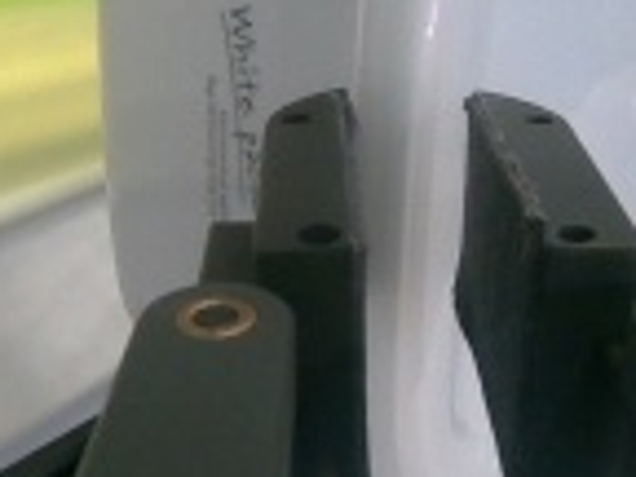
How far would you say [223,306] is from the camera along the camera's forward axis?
0.074 m

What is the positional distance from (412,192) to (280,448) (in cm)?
5.7

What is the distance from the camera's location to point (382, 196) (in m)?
0.114

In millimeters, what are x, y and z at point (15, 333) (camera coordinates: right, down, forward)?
(-128, 40, 412)

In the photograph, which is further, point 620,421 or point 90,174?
point 90,174

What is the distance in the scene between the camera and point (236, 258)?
8.7 cm

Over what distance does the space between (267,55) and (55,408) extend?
0.975ft

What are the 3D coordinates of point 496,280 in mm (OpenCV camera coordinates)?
(17, 4, 88)

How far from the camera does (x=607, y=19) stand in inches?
6.37

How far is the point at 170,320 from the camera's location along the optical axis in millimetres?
73

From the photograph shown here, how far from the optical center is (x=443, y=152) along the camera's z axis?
11.2 centimetres

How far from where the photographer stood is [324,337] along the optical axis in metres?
0.080

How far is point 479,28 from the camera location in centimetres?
11.0

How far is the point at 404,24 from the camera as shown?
10.6 centimetres

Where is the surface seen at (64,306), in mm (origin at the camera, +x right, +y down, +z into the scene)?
(-113, 30, 433)

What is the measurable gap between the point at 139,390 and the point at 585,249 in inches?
1.43

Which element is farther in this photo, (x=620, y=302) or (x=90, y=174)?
(x=90, y=174)

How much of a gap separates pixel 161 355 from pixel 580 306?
34 millimetres

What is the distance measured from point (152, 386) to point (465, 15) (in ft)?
0.202

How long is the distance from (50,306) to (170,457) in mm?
387
